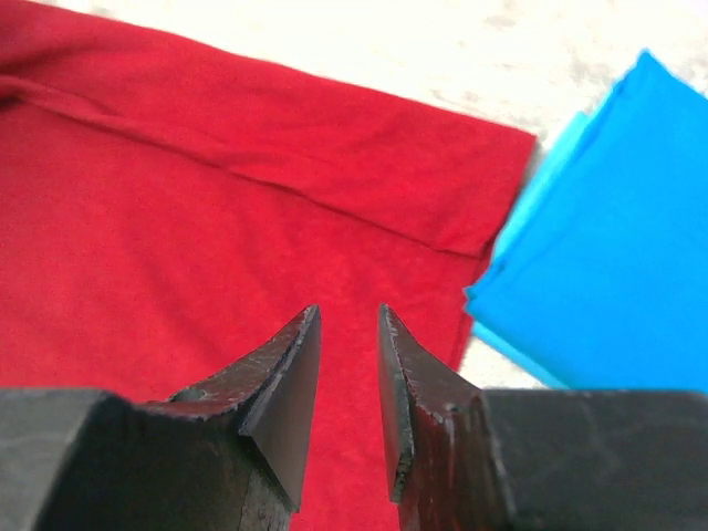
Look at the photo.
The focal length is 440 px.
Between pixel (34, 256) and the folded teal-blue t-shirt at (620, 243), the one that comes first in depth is the folded teal-blue t-shirt at (620, 243).
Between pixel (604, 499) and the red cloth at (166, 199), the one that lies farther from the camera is the red cloth at (166, 199).
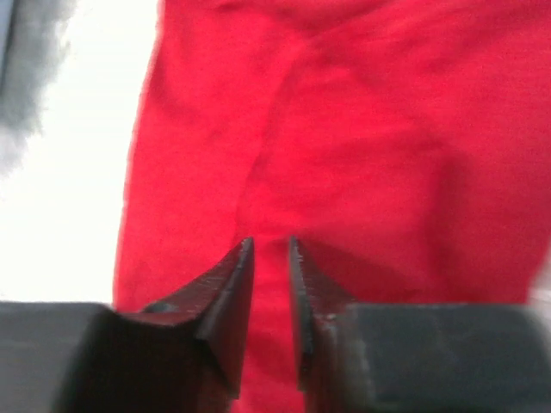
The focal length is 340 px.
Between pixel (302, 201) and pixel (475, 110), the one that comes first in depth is pixel (475, 110).
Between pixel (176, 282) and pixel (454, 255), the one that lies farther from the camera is pixel (176, 282).
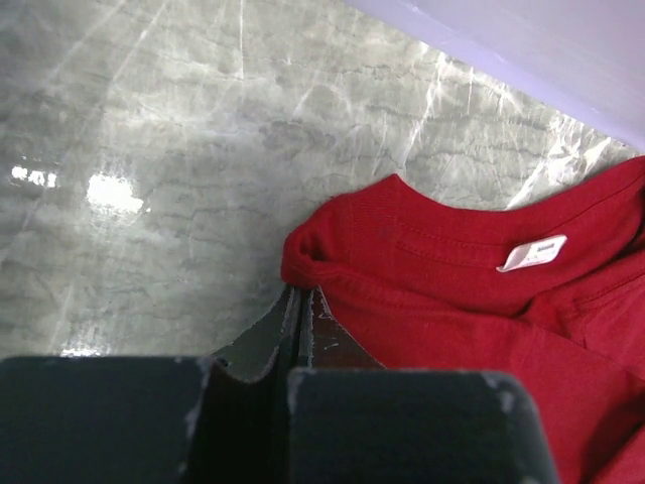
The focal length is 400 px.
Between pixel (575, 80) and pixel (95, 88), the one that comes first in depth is pixel (95, 88).
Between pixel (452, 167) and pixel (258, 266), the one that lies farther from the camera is pixel (452, 167).
